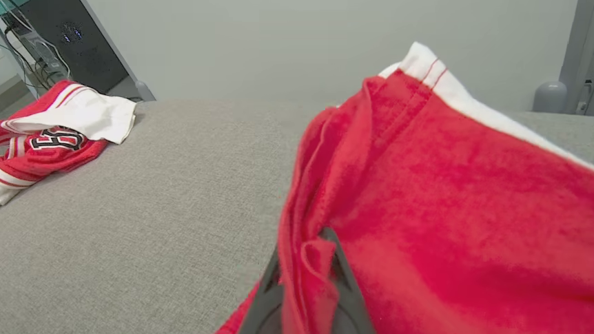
Pixel (344, 214) closer than 6 centimetres to the lens? (Y/N)

N

Next, the distance between pixel (187, 268) and pixel (24, 259). Tell me briefly.

They're about 17.9 centimetres apart.

How far does the camera sit from pixel (25, 286)? Tell me briefly.

I'd estimate 25.9 centimetres.

How far into the scene is pixel (329, 139), counting from the camera? Tell me briefly.

Depth: 11.7 centimetres.

What depth does the camera see pixel (187, 268) at? Tell me briefly.

The camera is 21.9 centimetres from pixel (187, 268).

